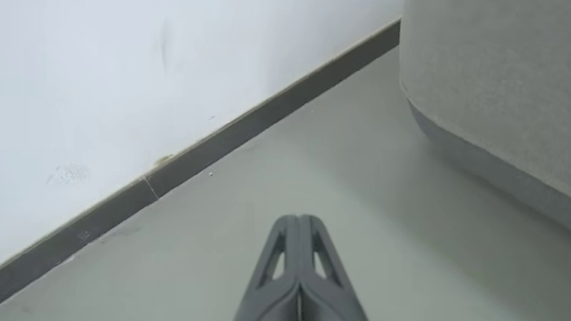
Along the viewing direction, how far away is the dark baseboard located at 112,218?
About 0.548 m.

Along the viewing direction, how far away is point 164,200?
About 0.573 m.

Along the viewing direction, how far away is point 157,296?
About 0.465 m.

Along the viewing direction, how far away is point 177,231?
About 0.528 m.

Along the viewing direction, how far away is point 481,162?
About 0.409 m.

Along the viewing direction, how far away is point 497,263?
About 0.417 m.

